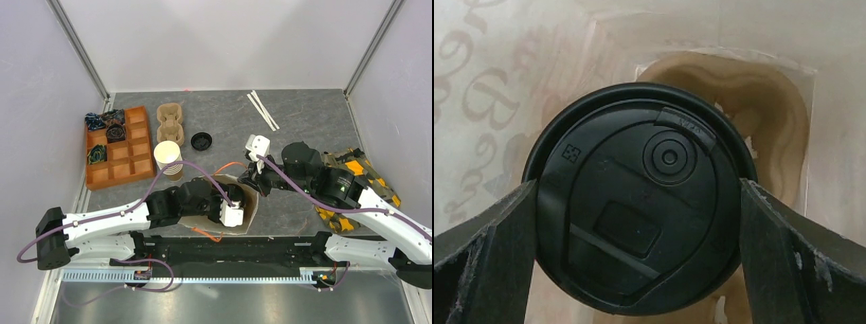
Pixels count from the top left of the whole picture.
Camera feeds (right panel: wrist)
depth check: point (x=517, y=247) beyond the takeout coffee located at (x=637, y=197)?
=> No.
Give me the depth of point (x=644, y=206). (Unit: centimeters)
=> Approx. 14.3 centimeters.
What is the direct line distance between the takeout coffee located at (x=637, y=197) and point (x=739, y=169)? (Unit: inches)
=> Approx. 1.4 inches.
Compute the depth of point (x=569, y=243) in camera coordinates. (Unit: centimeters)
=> Approx. 14.4 centimeters.
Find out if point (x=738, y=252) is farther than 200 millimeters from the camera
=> No.
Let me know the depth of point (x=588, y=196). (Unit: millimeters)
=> Approx. 142 millimeters.
